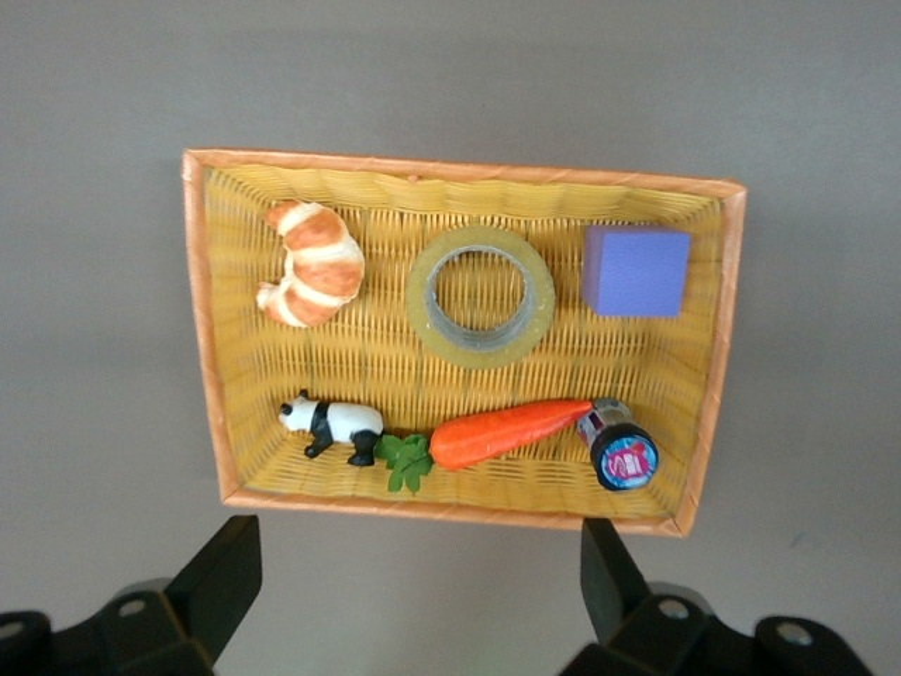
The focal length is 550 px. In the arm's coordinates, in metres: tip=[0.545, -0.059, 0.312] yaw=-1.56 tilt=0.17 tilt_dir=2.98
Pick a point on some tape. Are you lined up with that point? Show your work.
Tape: at (468, 348)
Going straight down, the gripper lands at: (451, 336)
Error right in the picture ≈ 0.013 m
Error up in the picture ≈ -0.008 m
Picture right, in the arm's axes = (cos(yaw), sin(yaw)) = (cos(-1.56), sin(-1.56)) = (0.011, -1.000)
Picture up, in the arm's axes = (-sin(yaw), cos(yaw)) = (1.000, 0.011)
Move = error right * picture right + error up * picture up = 0.013 * (0.011, -1.000) + (-0.008) * (1.000, 0.011) = (-0.008, -0.013) m
New position = tip + move = (0.545, -0.059) + (-0.008, -0.013) = (0.537, -0.072) m
Length of the move = sqrt((-0.008)^2 + (-0.013)^2) = 0.015 m
Lined up (within 0.02 m)? 0.015 < 0.02, so yes
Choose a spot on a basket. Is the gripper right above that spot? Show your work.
Basket: at (662, 365)
Going straight down, the gripper lands at: (451, 336)
Error right in the picture ≈ 0.176 m
Error up in the picture ≈ -0.034 m
Picture right, in the arm's axes = (cos(yaw), sin(yaw)) = (cos(-1.56), sin(-1.56)) = (0.011, -1.000)
Picture up, in the arm's axes = (-sin(yaw), cos(yaw)) = (1.000, 0.011)
Move = error right * picture right + error up * picture up = 0.176 * (0.011, -1.000) + (-0.034) * (1.000, 0.011) = (-0.032, -0.176) m
New position = tip + move = (0.545, -0.059) + (-0.032, -0.176) = (0.513, -0.235) m
Length of the move = sqrt((-0.032)^2 + (-0.176)^2) = 0.179 m
Lined up (within 0.02 m)? 0.179 >= 0.02, so no
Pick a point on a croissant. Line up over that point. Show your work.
Croissant: at (324, 261)
Going straight down, the gripper lands at: (451, 336)
Error right in the picture ≈ -0.092 m
Error up in the picture ≈ 0.062 m
Picture right, in the arm's axes = (cos(yaw), sin(yaw)) = (cos(-1.56), sin(-1.56)) = (0.011, -1.000)
Picture up, in the arm's axes = (-sin(yaw), cos(yaw)) = (1.000, 0.011)
Move = error right * picture right + error up * picture up = -0.092 * (0.011, -1.000) + 0.062 * (1.000, 0.011) = (0.061, 0.093) m
New position = tip + move = (0.545, -0.059) + (0.061, 0.093) = (0.606, 0.034) m
Length of the move = sqrt(0.061^2 + 0.093^2) = 0.111 m
Lined up already (within 0.02 m)? 0.111 >= 0.02, so no
